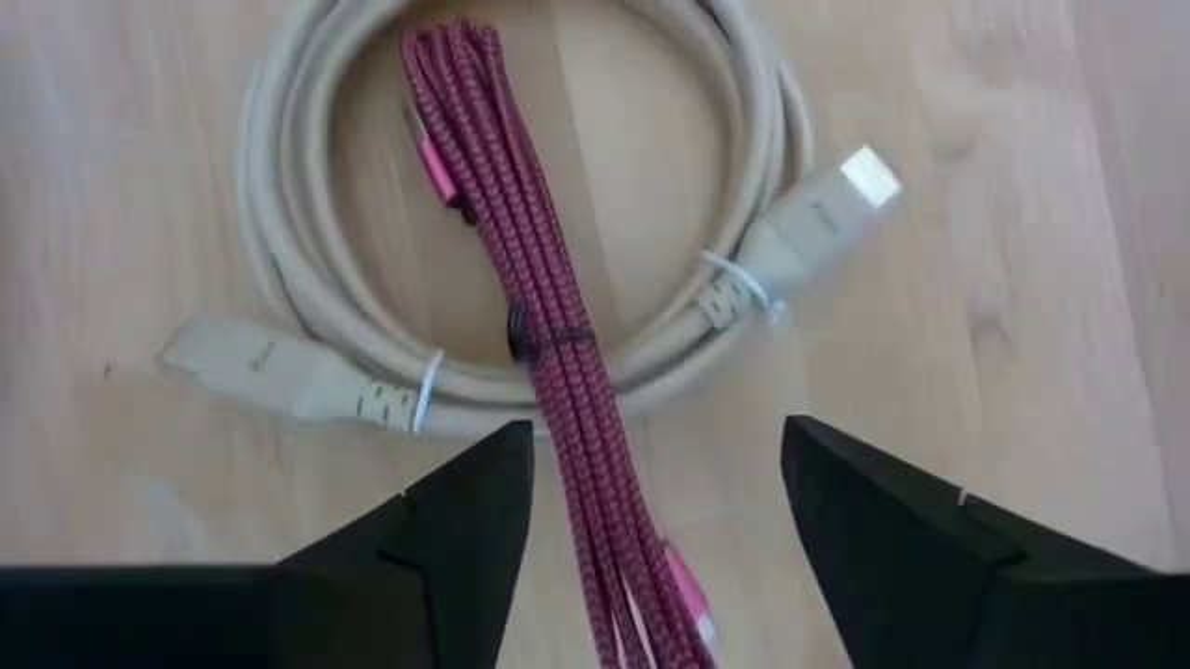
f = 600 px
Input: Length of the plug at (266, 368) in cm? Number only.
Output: 6
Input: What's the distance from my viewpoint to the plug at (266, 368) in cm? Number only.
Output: 13
